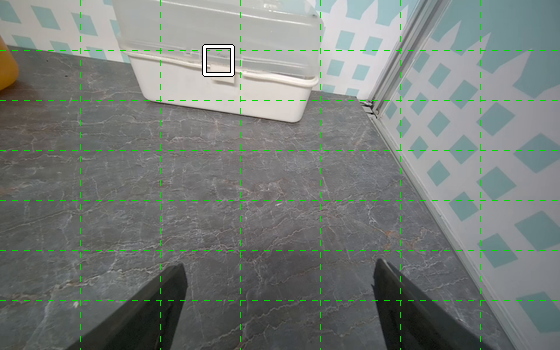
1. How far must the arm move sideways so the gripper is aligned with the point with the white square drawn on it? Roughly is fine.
78 millimeters to the left
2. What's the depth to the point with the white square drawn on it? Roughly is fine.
257 millimeters
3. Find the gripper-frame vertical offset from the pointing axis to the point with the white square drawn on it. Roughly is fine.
93 millimeters up
